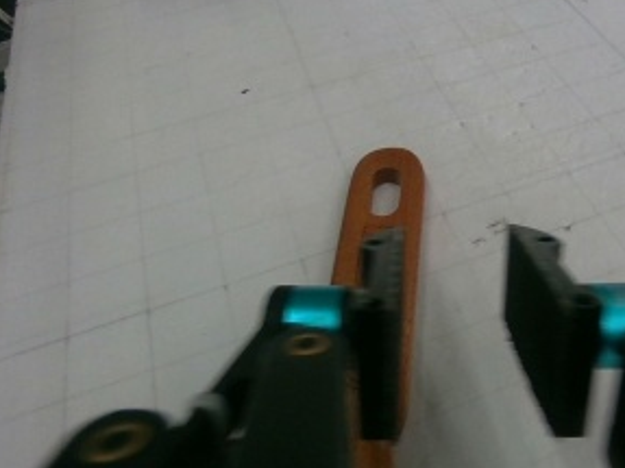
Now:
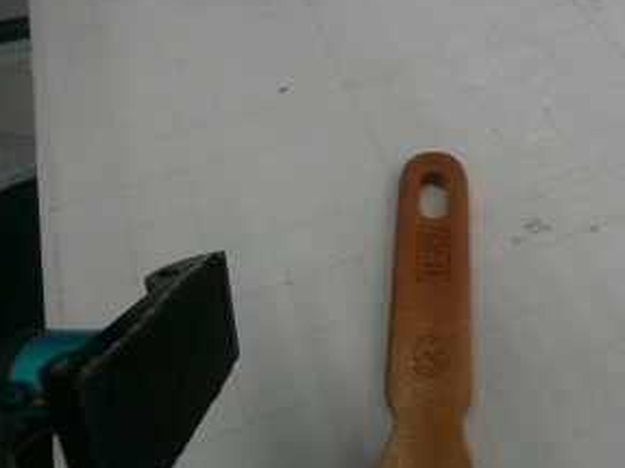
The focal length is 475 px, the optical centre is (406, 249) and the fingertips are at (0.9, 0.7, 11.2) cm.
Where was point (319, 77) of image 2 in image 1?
[283, 78]
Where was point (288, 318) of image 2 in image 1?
[219, 325]
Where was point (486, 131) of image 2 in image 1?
[454, 127]
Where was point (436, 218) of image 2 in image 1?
[385, 216]
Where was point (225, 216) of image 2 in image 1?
[169, 218]
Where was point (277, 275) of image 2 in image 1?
[214, 279]
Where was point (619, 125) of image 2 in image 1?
[603, 116]
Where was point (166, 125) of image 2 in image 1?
[124, 128]
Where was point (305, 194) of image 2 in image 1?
[255, 195]
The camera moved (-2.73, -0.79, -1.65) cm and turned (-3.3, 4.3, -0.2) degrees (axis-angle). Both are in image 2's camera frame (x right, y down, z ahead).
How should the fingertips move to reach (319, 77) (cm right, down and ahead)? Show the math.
Same point in image 1: (283, 78)
Lens distortion: small
With the camera's turn undone = (283, 78) rotated by (3.3, -4.3, 0.2) degrees = (241, 41)
Parallax in x = 241 - 319 = -78 px
Pixels from centre = 241 - 406 = -165 px
Depth = (focal length * move right - pixels from centre * move ahead) / parallax = (475 * (-2.73) - (-165) * (-1.65)) / (-78) = (-1296.75 - 272.25) / (-78) = -1569 / (-78) = 20.1 cm
Right of the camera = (x - centre x) * depth / focal length = (319 - 406) * 20.1 / 475 = -3.7 cm
Down from the camera = (y - centre y) * depth / focal length = (77 - 249) * 20.1 / 475 = -7.3 cm
From the fingertips = (right, down, depth) - fingertips = (-3.7, -7.3, 20.1) - (0.9, 0.7, 11.2) = (-4.6, -8.0, 8.9) cm
Is that point where the fingertips would close? no
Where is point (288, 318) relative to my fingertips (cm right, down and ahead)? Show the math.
Same point in image 1: (219, 325)
Lens distortion: small
With the camera's turn undone = (219, 325) rotated by (3.3, -4.3, 0.2) degrees = (178, 298)
Parallax in x = 178 - 288 = -110 px
Pixels from centre = 178 - 406 = -228 px
Depth = (focal length * move right - pixels from centre * move ahead) / parallax = (475 * (-2.73) - (-228) * (-1.65)) / (-110) = (-1296.75 - 376.2) / (-110) = -1672.95 / (-110) = 15.2 cm
Right of the camera = (x - centre x) * depth / focal length = (288 - 406) * 15.2 / 475 = -3.8 cm
Down from the camera = (y - centre y) * depth / focal length = (318 - 249) * 15.2 / 475 = 2.2 cm
From the fingertips = (right, down, depth) - fingertips = (-3.8, 2.2, 15.2) - (0.9, 0.7, 11.2) = (-4.7, 1.5, 4.0) cm
Is that point where the fingertips would close? no
